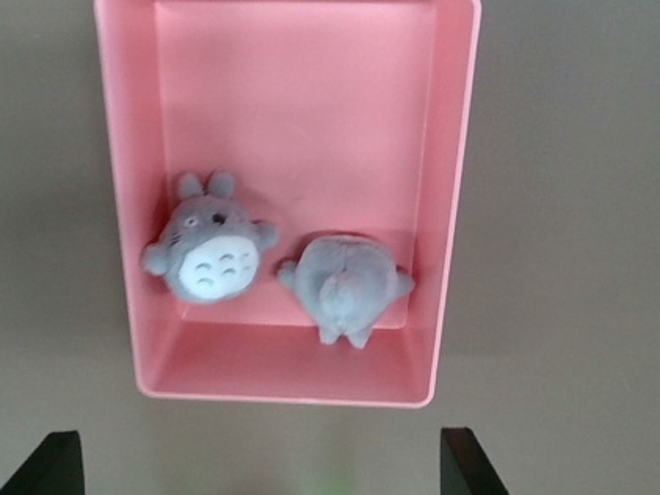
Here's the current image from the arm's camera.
Give the pixel coordinates of the pink bin. (Use skip if it's out of view.)
Answer:
(284, 44)
Give a pixel on the white belly, and its distance along the optical axis in mm. (Use skip if it's out of view.)
Answer:
(210, 254), 478 millimetres
